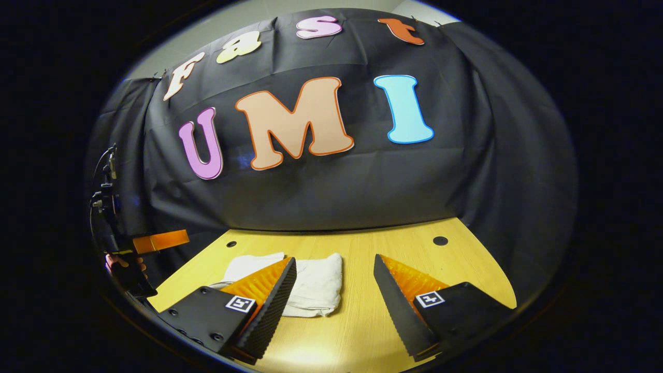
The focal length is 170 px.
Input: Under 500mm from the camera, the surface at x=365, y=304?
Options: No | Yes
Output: Yes
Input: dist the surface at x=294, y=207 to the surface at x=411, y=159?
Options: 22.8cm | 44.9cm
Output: 44.9cm
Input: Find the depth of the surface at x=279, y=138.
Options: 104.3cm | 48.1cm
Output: 48.1cm
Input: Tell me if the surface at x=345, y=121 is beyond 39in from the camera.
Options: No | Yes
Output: No
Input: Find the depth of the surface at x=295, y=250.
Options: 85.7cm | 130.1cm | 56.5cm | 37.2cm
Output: 56.5cm
